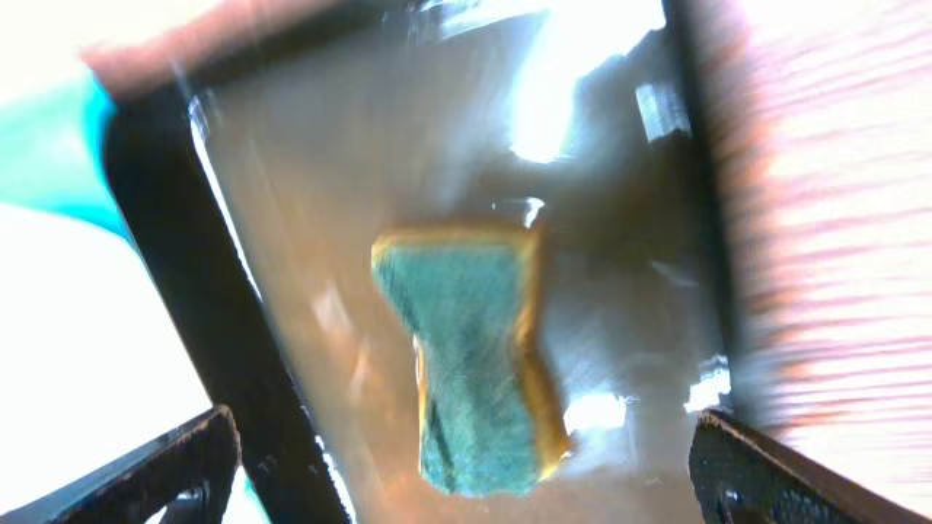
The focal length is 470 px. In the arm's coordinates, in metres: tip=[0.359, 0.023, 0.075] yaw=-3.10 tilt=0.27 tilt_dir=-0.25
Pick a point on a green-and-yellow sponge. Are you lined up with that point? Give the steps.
Green-and-yellow sponge: pixel (474, 364)
Going straight down, the gripper lands at: (512, 307)
Error right in the image ≈ -0.012 m
Error up in the image ≈ -0.021 m
Image right, in the arm's axes = (cos(yaw), sin(yaw)) = (cos(-3.10), sin(-3.10)) = (-0.999, -0.042)
Image up, in the arm's axes = (-sin(yaw), cos(yaw)) = (0.042, -0.999)
Move = error right * image right + error up * image up = -0.012 * (-0.999, -0.042) + (-0.021) * (0.042, -0.999) = (0.011, 0.021) m
New position = tip + move = (0.359, 0.023) + (0.011, 0.021) = (0.370, 0.044) m
Distance to move = sqrt(0.011^2 + 0.021^2) = 0.024 m
Lined up (within 0.02 m)? 0.024 >= 0.02, so no
